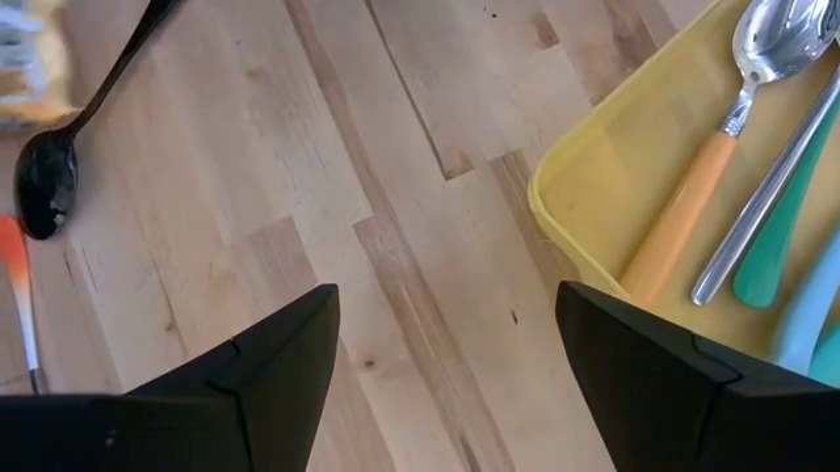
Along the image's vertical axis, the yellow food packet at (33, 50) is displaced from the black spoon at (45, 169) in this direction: up.
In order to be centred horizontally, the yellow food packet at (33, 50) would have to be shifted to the right.
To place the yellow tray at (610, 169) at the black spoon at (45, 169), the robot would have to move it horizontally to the left in the image.
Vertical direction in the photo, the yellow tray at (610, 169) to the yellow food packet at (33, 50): up.
